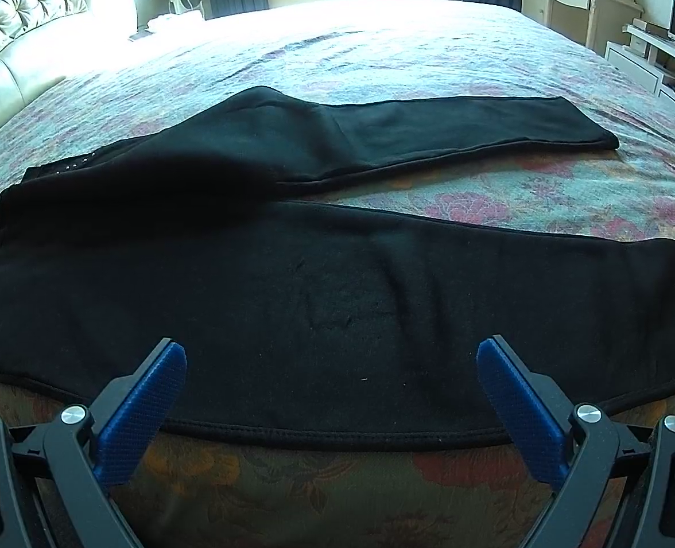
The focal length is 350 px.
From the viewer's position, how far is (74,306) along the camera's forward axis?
0.217 metres

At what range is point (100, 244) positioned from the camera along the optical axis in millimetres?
260

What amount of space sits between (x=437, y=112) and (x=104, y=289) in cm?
38.7

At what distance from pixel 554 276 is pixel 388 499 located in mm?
175

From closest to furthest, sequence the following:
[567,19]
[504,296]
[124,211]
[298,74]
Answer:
[504,296]
[124,211]
[298,74]
[567,19]

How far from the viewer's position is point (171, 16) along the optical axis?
5.096 feet

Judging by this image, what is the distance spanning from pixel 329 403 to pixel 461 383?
0.225 ft

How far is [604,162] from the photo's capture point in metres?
0.305

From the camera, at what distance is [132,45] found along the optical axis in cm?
114.5

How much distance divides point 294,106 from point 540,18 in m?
2.808

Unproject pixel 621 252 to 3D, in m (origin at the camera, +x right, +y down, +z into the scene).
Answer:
(0.228, -0.011, 0.215)

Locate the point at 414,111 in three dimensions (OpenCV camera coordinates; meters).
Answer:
(0.092, -0.190, 0.377)

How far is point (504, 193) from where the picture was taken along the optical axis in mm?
283

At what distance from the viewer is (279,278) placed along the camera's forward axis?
229 millimetres

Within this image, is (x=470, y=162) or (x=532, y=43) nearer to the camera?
(x=470, y=162)

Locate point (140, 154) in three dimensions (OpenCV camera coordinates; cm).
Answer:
(-19.1, -11.1, 29.0)

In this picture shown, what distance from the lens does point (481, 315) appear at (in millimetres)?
197

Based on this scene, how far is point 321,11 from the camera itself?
1.008 metres

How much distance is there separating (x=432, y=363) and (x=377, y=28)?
87.5cm

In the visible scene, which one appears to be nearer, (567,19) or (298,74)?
(298,74)

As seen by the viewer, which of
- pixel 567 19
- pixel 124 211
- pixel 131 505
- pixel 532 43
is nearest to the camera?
pixel 131 505

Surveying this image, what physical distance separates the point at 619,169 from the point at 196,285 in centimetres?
44.1

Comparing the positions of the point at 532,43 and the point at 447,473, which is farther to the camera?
the point at 532,43
